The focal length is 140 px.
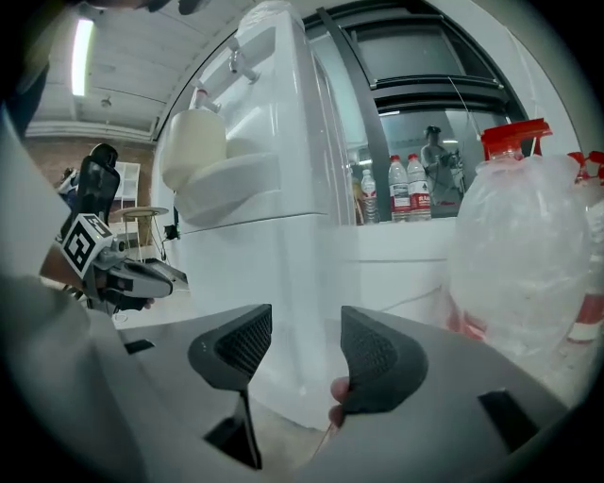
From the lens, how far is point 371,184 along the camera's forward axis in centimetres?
53.6

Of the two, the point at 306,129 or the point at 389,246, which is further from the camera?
the point at 389,246

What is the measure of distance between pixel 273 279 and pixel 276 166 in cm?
10.4

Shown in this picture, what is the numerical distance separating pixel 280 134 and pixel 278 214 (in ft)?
0.251

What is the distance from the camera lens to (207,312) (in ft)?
0.629

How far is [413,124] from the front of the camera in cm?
57.6

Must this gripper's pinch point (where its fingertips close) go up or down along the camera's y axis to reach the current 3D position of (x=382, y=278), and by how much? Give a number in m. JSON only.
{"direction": "down", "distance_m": 0.062}

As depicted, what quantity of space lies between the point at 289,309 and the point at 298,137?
0.513 ft

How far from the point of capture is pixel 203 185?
0.423 feet

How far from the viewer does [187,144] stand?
11.9cm

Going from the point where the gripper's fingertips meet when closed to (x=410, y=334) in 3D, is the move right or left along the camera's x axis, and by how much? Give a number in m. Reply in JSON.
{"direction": "right", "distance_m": 0.063}

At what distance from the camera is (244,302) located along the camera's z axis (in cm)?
15.4

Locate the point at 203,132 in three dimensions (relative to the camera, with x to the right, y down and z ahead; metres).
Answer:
(-0.118, -0.122, 0.127)

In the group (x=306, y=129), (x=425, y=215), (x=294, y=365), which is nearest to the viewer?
(x=306, y=129)

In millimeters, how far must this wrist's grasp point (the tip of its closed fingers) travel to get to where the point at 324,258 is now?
48

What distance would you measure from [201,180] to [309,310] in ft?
0.549

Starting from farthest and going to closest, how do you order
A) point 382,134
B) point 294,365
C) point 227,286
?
point 382,134 → point 227,286 → point 294,365

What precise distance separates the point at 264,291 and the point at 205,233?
0.407 ft

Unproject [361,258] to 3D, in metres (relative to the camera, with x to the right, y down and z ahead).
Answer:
(0.159, 0.061, 0.365)

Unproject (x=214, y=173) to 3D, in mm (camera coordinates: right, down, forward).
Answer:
(-85, -60, 119)

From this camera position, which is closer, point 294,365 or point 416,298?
point 294,365

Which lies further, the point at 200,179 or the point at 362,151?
the point at 362,151

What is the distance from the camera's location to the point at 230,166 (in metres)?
0.116

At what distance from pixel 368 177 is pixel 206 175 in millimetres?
590

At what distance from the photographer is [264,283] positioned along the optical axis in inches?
5.34

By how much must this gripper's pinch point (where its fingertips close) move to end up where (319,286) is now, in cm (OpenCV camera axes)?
(2.1, -0.9, 1.1)

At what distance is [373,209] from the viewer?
544 mm
